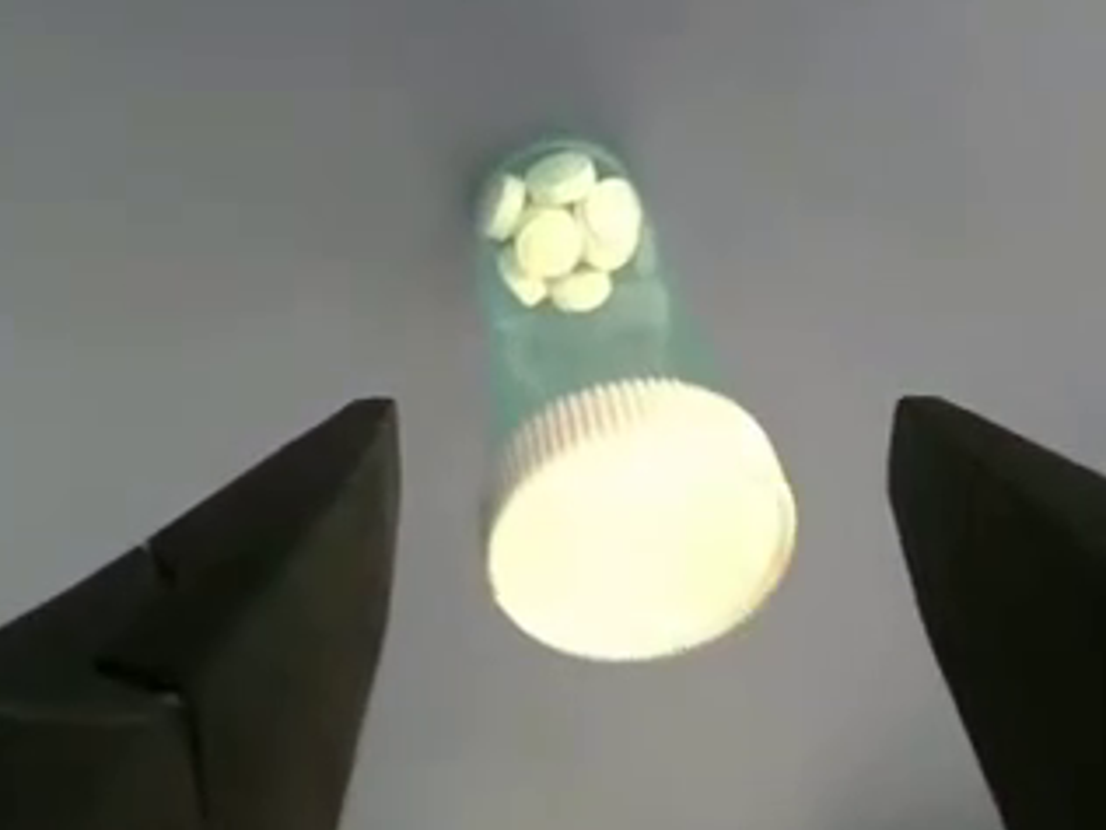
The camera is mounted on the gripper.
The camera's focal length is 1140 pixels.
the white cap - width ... 1 inch
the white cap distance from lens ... 4 inches
